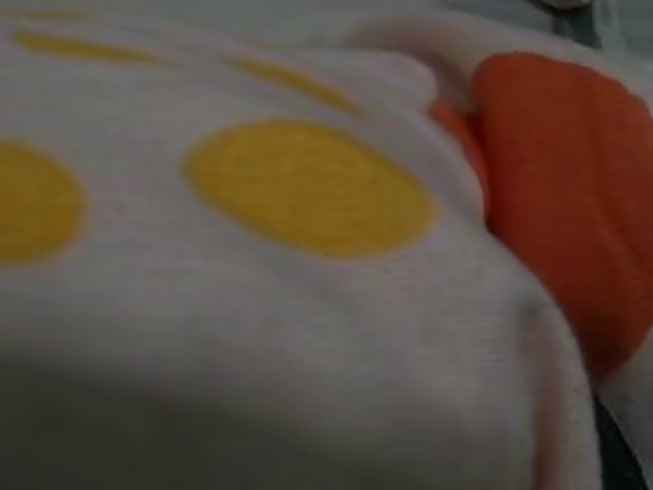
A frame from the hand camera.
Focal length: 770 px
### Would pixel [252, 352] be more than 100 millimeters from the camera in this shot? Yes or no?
no

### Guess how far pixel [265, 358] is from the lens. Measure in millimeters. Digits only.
63

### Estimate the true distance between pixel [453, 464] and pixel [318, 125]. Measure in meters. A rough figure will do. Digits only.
0.03

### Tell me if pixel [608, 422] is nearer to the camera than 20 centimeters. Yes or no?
yes

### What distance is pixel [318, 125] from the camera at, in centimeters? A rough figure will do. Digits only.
7

